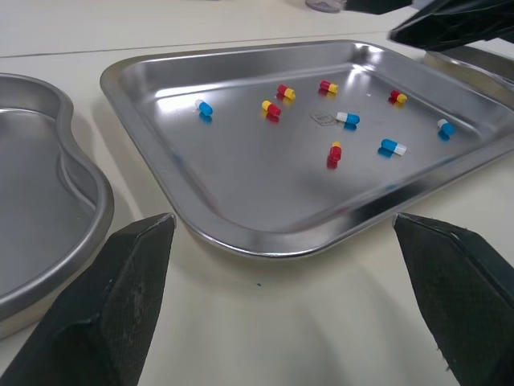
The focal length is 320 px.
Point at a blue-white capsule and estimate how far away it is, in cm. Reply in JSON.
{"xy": [389, 145], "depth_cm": 23.1}
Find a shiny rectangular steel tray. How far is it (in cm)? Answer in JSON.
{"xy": [246, 178], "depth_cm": 18.4}
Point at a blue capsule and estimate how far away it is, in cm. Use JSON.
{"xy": [202, 106], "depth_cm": 23.1}
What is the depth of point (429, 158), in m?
0.23
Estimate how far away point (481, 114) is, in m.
0.28
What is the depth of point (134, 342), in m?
0.07
